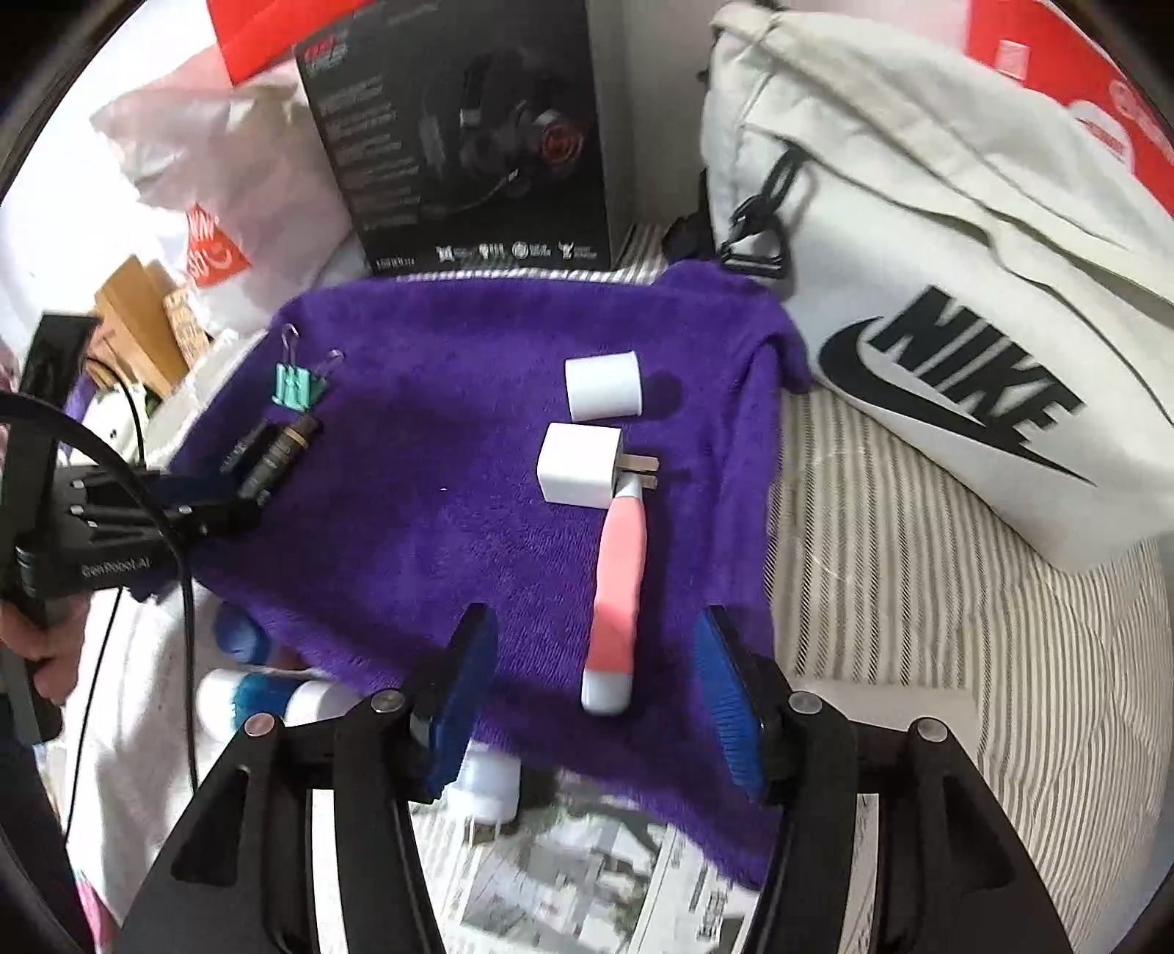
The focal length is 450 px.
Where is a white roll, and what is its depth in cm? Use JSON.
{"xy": [604, 387], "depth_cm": 18.8}
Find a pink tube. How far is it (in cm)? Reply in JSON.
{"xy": [621, 580], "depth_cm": 15.3}
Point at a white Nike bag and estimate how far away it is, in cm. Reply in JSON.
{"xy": [954, 331], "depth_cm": 12.4}
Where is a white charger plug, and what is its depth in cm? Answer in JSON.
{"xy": [580, 467], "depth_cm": 16.4}
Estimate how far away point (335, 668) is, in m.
0.125
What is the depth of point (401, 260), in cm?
30.5
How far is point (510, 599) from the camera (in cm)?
16.7
